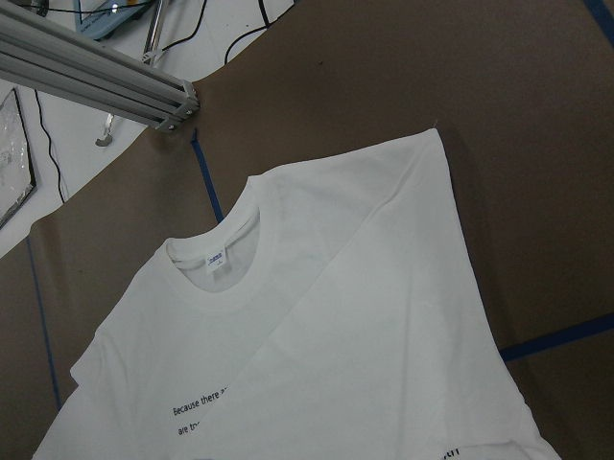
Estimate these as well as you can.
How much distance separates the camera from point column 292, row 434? Point column 292, row 434 is at a depth of 444 mm.
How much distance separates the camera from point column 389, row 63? Point column 389, row 63 is at a depth of 420 mm.
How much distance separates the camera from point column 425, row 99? Point column 425, row 99 is at a depth of 399 mm.
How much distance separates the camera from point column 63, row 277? Point column 63, row 277 is at a depth of 677 mm.
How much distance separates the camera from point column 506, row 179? Point column 506, row 179 is at a depth of 359 mm.
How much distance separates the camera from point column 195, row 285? Point column 195, row 285 is at a depth of 530 mm.
